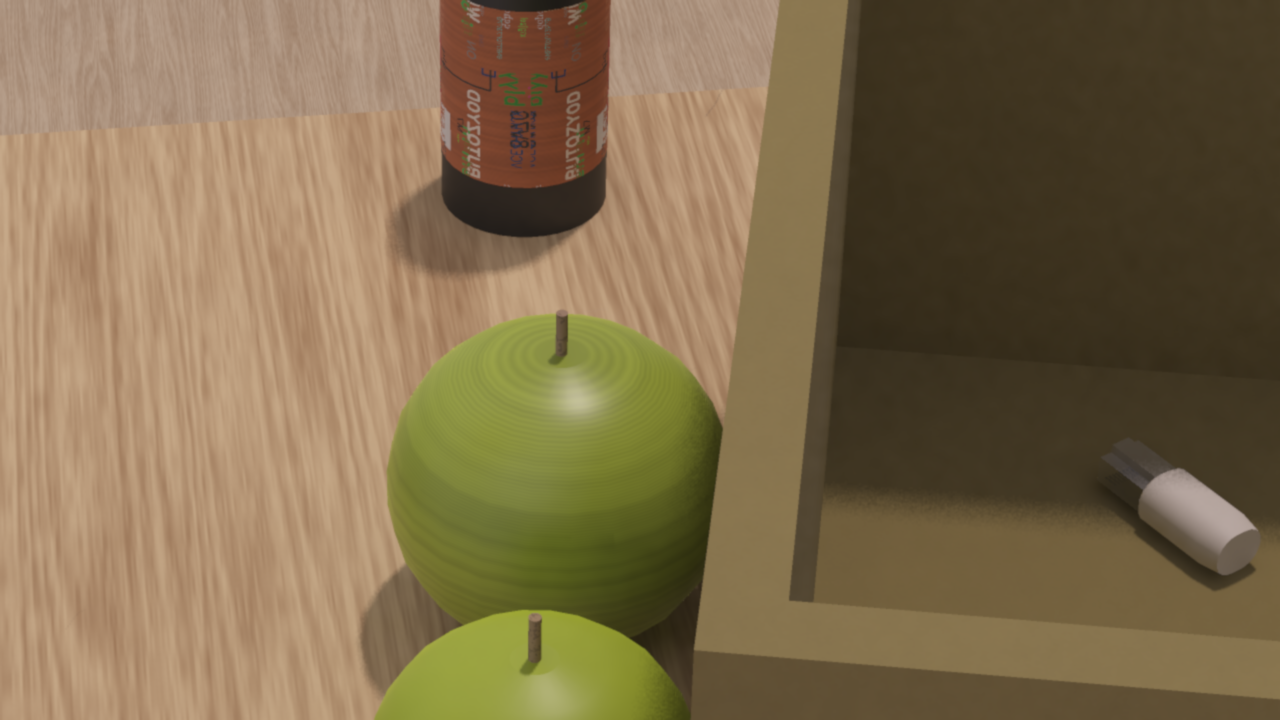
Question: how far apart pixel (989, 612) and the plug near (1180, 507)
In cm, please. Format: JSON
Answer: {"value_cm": 5.1}

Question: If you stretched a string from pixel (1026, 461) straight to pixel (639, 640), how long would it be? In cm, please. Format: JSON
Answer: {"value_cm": 10.9}

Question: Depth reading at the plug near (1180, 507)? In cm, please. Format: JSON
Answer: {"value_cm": 75.6}

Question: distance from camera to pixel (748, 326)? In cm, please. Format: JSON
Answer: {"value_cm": 45.1}

